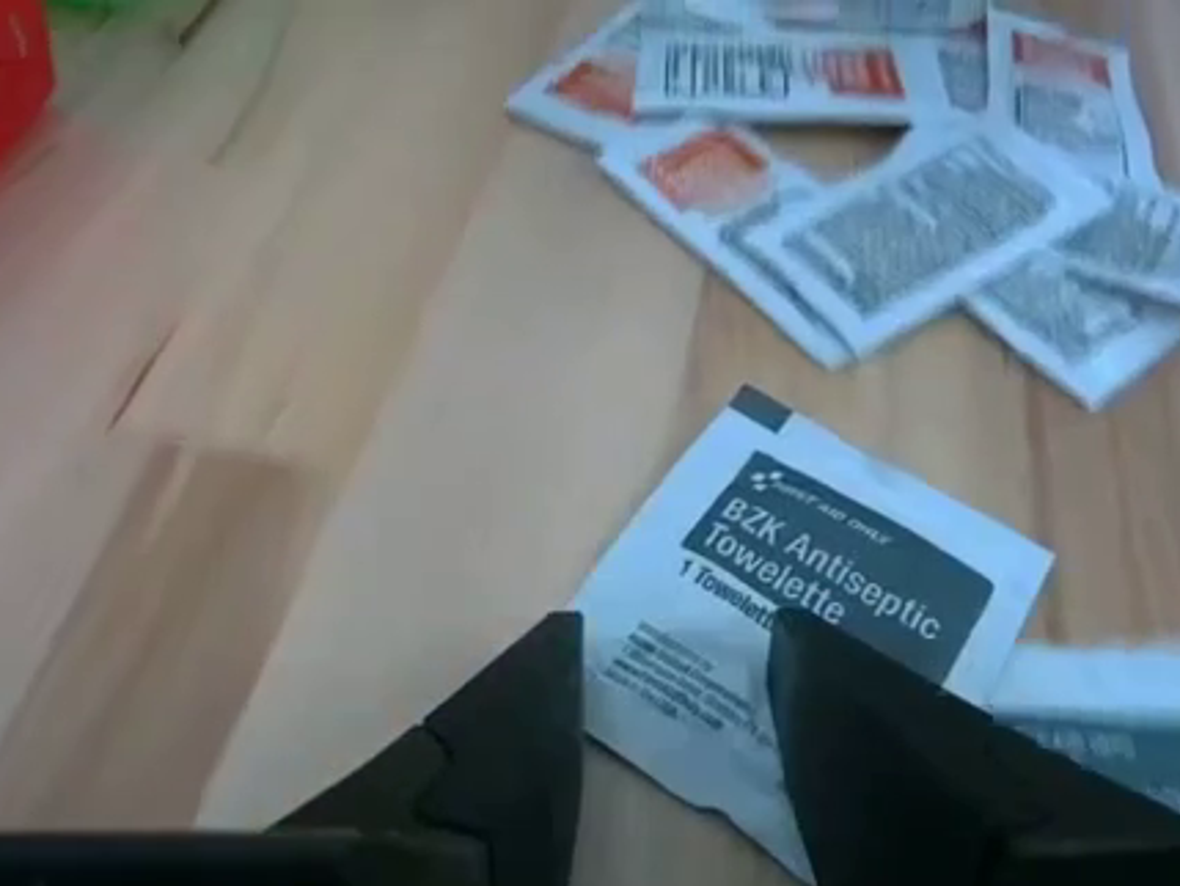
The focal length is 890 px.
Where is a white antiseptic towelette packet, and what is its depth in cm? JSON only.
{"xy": [757, 72], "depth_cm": 14.4}
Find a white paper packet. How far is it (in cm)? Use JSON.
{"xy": [922, 229], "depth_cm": 12.7}
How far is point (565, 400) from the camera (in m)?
0.112
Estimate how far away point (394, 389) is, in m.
0.112
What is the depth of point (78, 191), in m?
0.129
